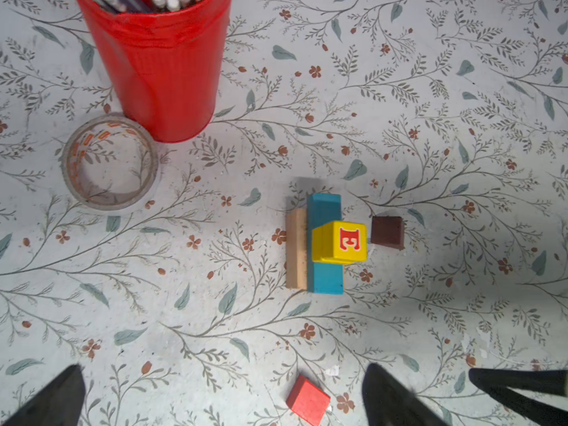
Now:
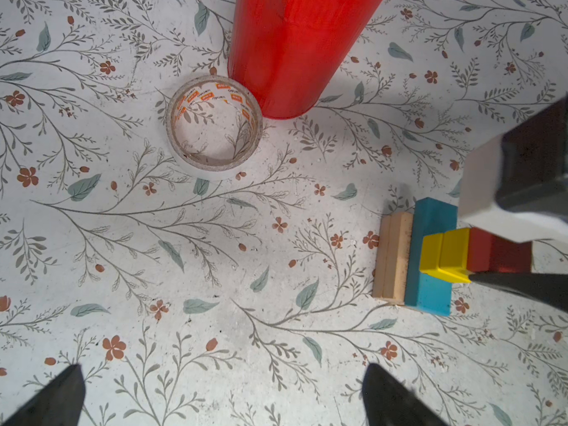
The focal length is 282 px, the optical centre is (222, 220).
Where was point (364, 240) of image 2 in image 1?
[273, 238]
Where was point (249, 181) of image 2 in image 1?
[159, 207]
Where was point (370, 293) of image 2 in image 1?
[285, 284]
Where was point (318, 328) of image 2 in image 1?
[242, 328]
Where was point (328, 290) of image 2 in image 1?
[246, 291]
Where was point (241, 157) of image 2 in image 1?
[145, 187]
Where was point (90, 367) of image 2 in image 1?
hidden
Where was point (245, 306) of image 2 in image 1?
[172, 325]
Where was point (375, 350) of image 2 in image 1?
[295, 334]
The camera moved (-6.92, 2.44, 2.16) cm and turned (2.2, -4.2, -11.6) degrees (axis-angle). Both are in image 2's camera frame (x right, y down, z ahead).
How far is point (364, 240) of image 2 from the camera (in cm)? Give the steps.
Same point in image 1: (273, 238)
Lens distortion: small
With the camera's turn undone = (273, 238) rotated by (-2.2, 4.2, 11.6) degrees = (289, 261)
Parallax in x = 289 - 364 = -75 px
Pixels from centre = 289 - 222 = 67 px
Depth = (focal length * move right - pixels from centre * move ahead) / parallax = (282 * (-6.92) - 67 * 2.16) / (-75) = (-1951.44 - 144.72) / (-75) = -2096.16 / (-75) = 27.9 cm
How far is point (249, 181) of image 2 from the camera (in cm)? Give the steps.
Same point in image 1: (159, 207)
Lens distortion: small
With the camera's turn undone = (159, 207) rotated by (-2.2, 4.2, 11.6) degrees = (183, 208)
Parallax in x = 183 - 249 = -66 px
Pixels from centre = 183 - 222 = -39 px
Depth = (focal length * move right - pixels from centre * move ahead) / parallax = (282 * (-6.92) - (-39) * 2.16) / (-66) = (-1951.44 - (-84.24)) / (-66) = -1867.2 / (-66) = 28.3 cm
